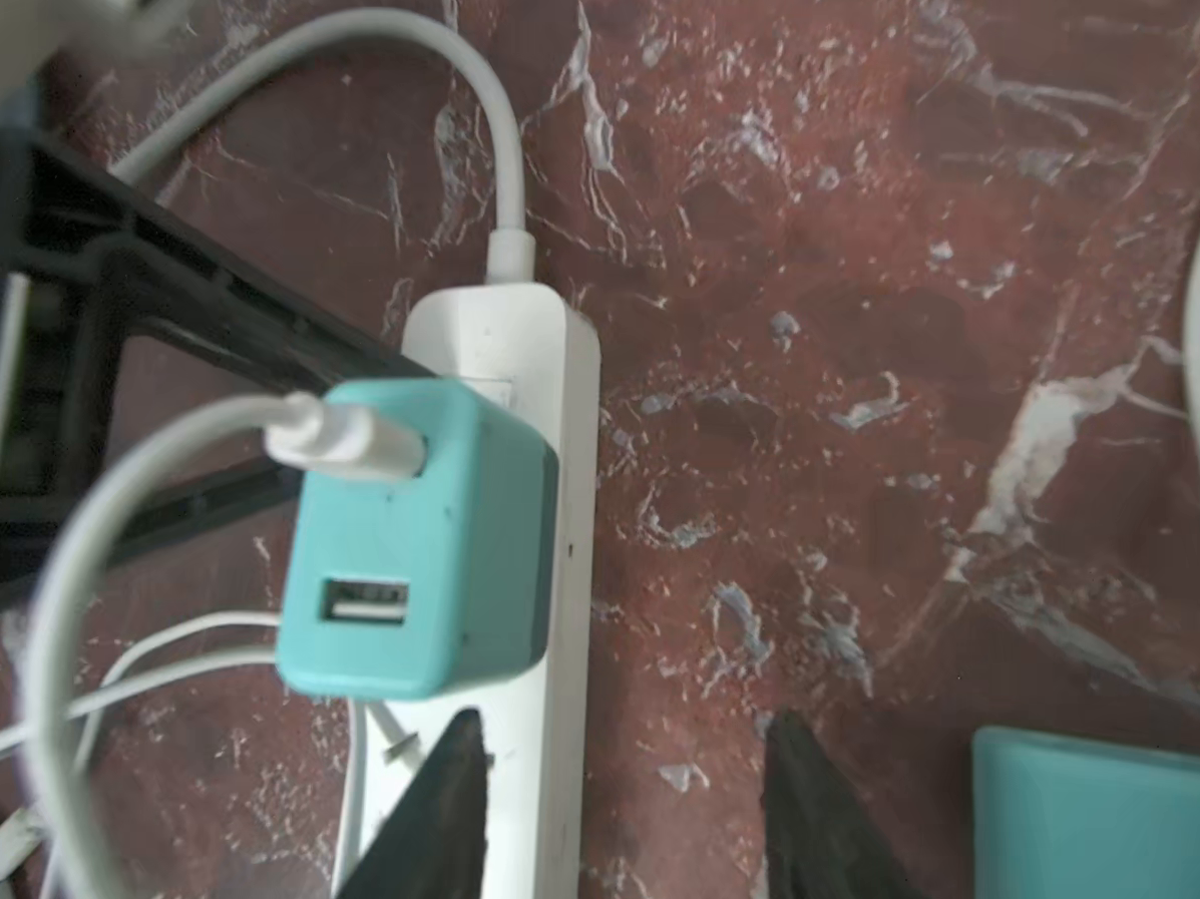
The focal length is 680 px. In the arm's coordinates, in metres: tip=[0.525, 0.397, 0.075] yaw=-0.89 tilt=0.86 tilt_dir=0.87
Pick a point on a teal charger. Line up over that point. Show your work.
Teal charger: at (423, 535)
Where the gripper would land: (675, 711)
Error right in the picture ~ -0.022 m
Error up in the picture ~ 0.024 m
Picture right, in the arm's axes = (cos(yaw), sin(yaw)) = (cos(-0.89), sin(-0.89)) = (0.629, -0.777)
Picture up, in the arm's axes = (-sin(yaw), cos(yaw)) = (0.777, 0.629)
Move = error right * picture right + error up * picture up = -0.022 * (0.629, -0.777) + 0.024 * (0.777, 0.629) = (0.005, 0.032) m
Goal = tip + move = (0.525, 0.397) + (0.005, 0.032) = (0.530, 0.429) m
Distance to move = sqrt(0.005**2 + 0.032**2) = 0.032 m
Lined up before the move (within 0.02 m)? 0.032 >= 0.02, so no
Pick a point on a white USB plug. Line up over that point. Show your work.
White USB plug: at (346, 438)
Where the gripper would land: (675, 711)
Error right in the picture ~ -0.025 m
Error up in the picture ~ 0.032 m
Picture right, in the arm's axes = (cos(yaw), sin(yaw)) = (cos(-0.89), sin(-0.89)) = (0.629, -0.777)
Picture up, in the arm's axes = (-sin(yaw), cos(yaw)) = (0.777, 0.629)
Move = error right * picture right + error up * picture up = -0.025 * (0.629, -0.777) + 0.032 * (0.777, 0.629) = (0.009, 0.040) m
Goal = tip + move = (0.525, 0.397) + (0.009, 0.040) = (0.534, 0.437) m
Distance to move = sqrt(0.009**2 + 0.040**2) = 0.041 m
Lined up before the move (within 0.02 m)? 0.041 >= 0.02, so no
